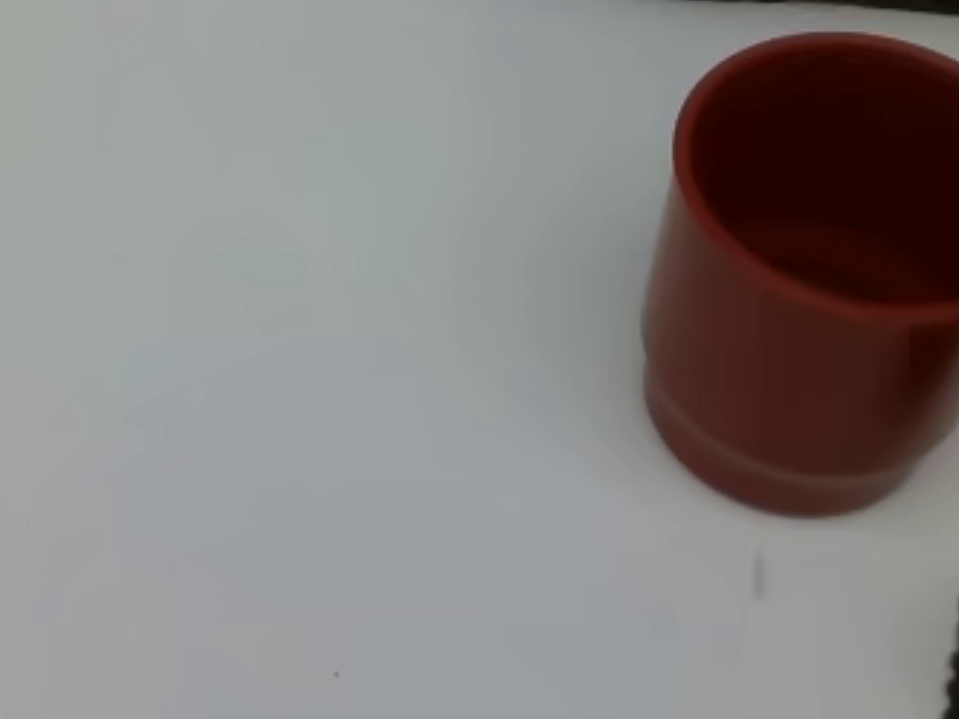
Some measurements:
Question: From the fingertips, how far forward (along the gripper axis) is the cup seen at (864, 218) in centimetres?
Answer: The axial distance from the jaws to the cup seen at (864, 218) is 29.0 cm.

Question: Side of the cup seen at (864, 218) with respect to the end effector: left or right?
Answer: The cup seen at (864, 218) is positioned to the gripper's right.

